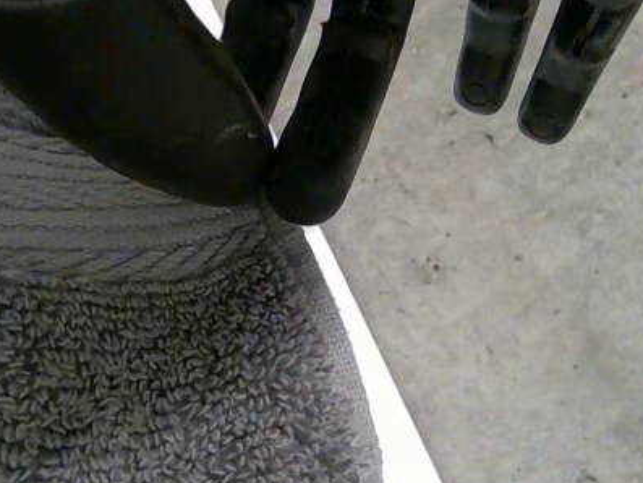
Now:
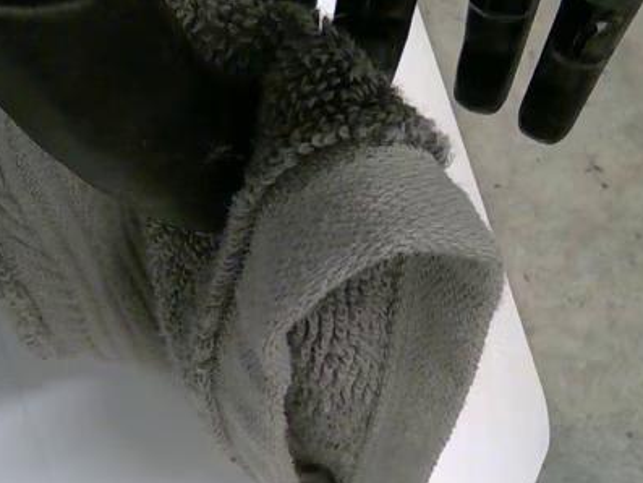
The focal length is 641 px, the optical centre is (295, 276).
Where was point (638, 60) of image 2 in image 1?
[612, 353]
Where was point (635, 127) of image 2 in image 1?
[625, 428]
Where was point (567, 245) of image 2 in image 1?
out of view
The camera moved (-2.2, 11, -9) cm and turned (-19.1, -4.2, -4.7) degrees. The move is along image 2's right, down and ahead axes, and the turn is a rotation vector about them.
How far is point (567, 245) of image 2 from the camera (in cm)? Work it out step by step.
Same point in image 1: out of view, so can't triangulate
Depth by eye ≈ 61.2 cm
